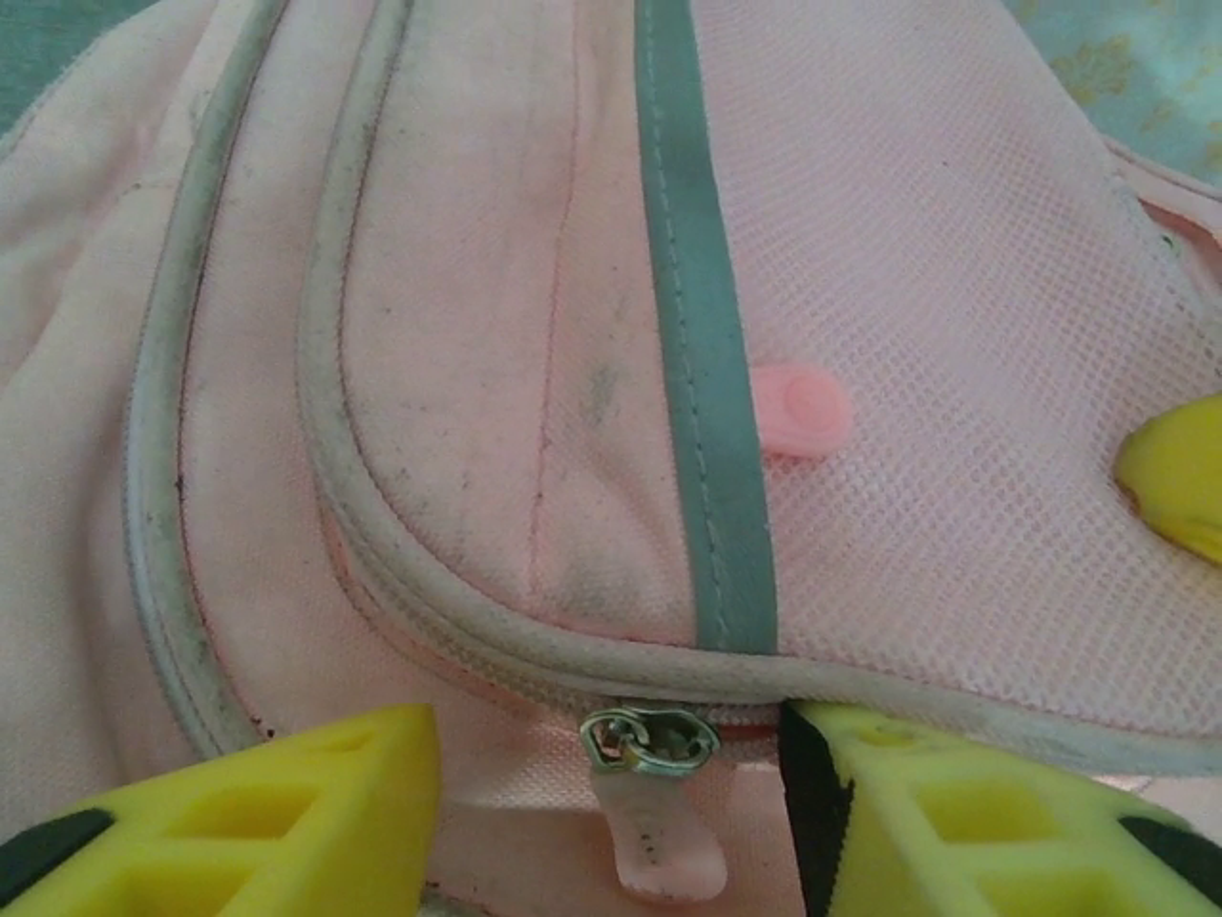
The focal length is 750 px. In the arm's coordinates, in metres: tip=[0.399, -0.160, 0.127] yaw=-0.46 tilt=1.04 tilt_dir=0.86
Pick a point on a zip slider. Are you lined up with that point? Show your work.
Zip slider: at (642, 753)
Going straight down, the gripper lands at: (611, 738)
Gap right in the picture ≈ 0.004 m
Gap up in the picture ≈ -0.003 m
Picture right, in the arm's axes = (cos(yaw), sin(yaw)) = (cos(-0.46), sin(-0.46)) = (0.896, -0.444)
Picture up, in the arm's axes = (-sin(yaw), cos(yaw)) = (0.444, 0.896)
Move = gap right * picture right + gap up * picture up = 0.004 * (0.896, -0.444) + (-0.003) * (0.444, 0.896) = (0.002, -0.004) m
Goal = tip + move = (0.399, -0.160) + (0.002, -0.004) = (0.401, -0.164) m
Length of the move = sqrt(0.002^2 + (-0.004)^2) = 0.004 m
Lined up (within 0.02 m)? 0.004 < 0.02, so yes
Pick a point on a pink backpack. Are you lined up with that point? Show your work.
Pink backpack: at (592, 549)
Going straight down, the gripper lands at: (611, 738)
Gap right in the picture ≈ -0.007 m
Gap up in the picture ≈ 0.019 m
Picture right, in the arm's axes = (cos(yaw), sin(yaw)) = (cos(-0.46), sin(-0.46)) = (0.896, -0.444)
Picture up, in the arm's axes = (-sin(yaw), cos(yaw)) = (0.444, 0.896)
Move = gap right * picture right + gap up * picture up = -0.007 * (0.896, -0.444) + 0.019 * (0.444, 0.896) = (0.002, 0.020) m
Goal = tip + move = (0.399, -0.160) + (0.002, 0.020) = (0.401, -0.140) m
Length of the move = sqrt(0.002^2 + 0.020^2) = 0.02010 m
Lined up (within 0.02 m)? 0.02010 >= 0.02, so no
